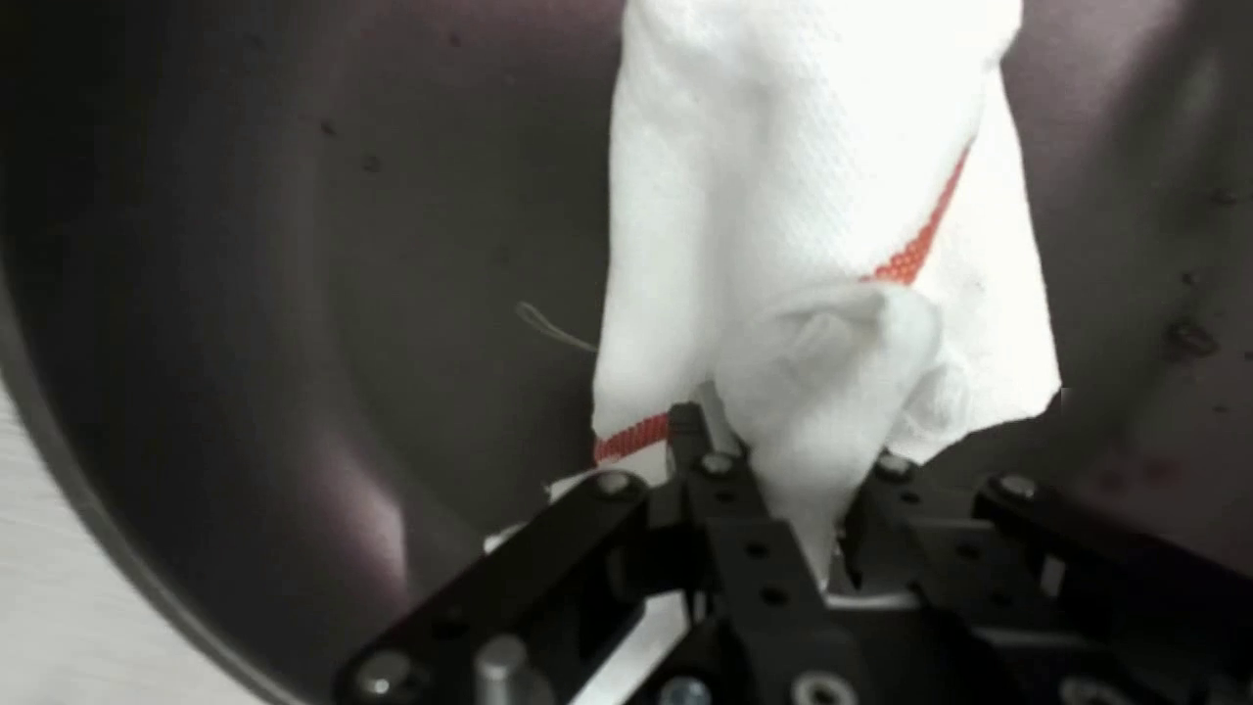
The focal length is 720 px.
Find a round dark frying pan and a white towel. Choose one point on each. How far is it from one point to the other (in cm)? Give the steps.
Round dark frying pan: at (301, 187), depth ≈ 17.7 cm
White towel: at (828, 282), depth ≈ 13.7 cm
Offset across the image ≈ 12.2 cm
Depth offset = 17.7 - 13.7 = 4.0 cm
Distance = √(offset across the image² + depth offset²) = √(12.2² + 4.0²) = 12.8 cm
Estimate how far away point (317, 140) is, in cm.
17.2
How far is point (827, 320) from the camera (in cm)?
13.3
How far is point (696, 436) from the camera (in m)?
0.142
